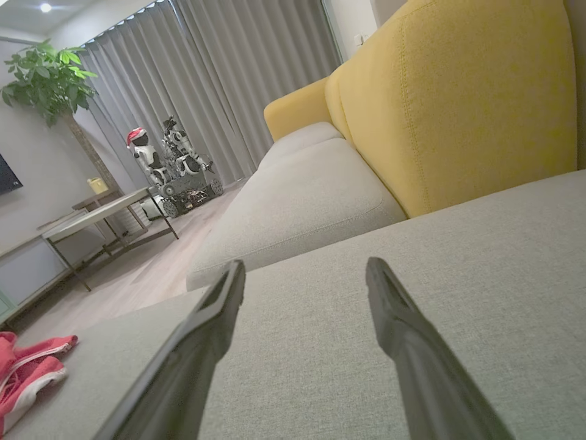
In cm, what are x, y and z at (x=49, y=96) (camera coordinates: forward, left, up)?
(300.1, 236.9, 119.6)

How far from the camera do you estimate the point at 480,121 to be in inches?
20.16

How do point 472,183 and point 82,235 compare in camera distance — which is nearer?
point 472,183

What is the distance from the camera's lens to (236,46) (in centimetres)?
351.0

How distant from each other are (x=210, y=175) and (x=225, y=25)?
1.628m

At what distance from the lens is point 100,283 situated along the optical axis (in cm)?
221.5

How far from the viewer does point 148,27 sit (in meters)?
3.502

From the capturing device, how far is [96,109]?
383.3 centimetres

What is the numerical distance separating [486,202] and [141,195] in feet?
7.836

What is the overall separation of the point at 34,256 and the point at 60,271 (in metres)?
0.218

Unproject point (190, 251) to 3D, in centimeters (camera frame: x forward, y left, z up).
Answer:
(205.5, 69.9, -21.6)

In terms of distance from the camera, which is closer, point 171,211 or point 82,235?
point 82,235

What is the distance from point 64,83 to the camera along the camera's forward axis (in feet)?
9.865

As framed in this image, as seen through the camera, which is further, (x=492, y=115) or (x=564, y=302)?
(x=492, y=115)

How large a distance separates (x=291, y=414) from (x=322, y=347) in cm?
6.6

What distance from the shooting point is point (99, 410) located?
32.2cm

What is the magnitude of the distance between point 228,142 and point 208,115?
38.7cm

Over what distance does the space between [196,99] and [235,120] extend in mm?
506

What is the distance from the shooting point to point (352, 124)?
1305 mm

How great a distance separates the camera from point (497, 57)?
477mm

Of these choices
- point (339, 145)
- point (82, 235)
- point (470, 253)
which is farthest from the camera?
point (82, 235)

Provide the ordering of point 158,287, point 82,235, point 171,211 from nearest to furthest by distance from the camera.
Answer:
1. point 158,287
2. point 82,235
3. point 171,211

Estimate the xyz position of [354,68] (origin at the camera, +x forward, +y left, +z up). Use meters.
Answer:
(0.887, -0.178, 0.431)
